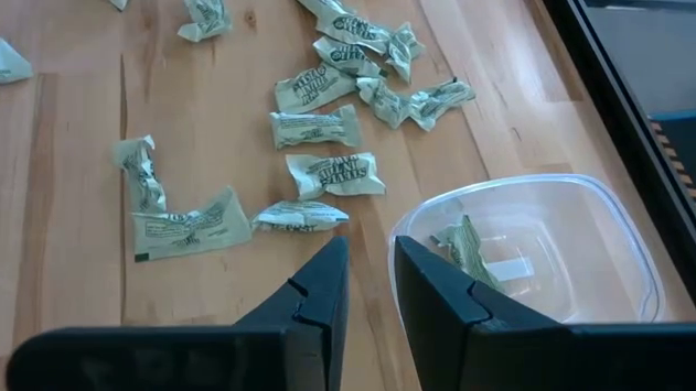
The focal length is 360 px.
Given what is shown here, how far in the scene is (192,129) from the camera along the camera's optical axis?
8.50 inches

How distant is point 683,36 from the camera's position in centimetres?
195.8

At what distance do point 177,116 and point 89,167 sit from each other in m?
0.055

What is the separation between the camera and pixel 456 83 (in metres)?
0.266

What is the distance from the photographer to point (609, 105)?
0.974ft

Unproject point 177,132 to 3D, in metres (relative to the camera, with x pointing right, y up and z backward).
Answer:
(-0.102, 0.038, -0.213)

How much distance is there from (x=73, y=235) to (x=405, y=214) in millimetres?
182

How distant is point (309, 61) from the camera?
0.832 ft

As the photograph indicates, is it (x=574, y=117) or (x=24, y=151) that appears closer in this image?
(x=24, y=151)

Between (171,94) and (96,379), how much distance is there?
22.0 centimetres

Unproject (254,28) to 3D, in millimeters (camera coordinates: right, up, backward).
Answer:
(-67, 119, -254)

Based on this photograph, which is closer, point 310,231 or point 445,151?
point 310,231

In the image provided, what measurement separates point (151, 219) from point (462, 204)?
18.2 cm

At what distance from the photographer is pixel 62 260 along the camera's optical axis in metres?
0.176

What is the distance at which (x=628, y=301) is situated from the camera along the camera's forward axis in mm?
239

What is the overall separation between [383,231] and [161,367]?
0.618 feet

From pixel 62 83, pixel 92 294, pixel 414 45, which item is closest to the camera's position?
pixel 92 294

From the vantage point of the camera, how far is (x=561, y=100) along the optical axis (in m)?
0.297

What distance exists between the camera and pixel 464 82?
0.280 meters

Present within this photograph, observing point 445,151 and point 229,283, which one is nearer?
point 229,283

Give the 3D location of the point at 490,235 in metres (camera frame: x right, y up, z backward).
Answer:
(0.092, -0.026, -0.234)

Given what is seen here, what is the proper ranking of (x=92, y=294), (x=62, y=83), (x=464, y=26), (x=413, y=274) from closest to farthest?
(x=413, y=274) < (x=92, y=294) < (x=62, y=83) < (x=464, y=26)

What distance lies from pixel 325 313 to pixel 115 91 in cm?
22.0
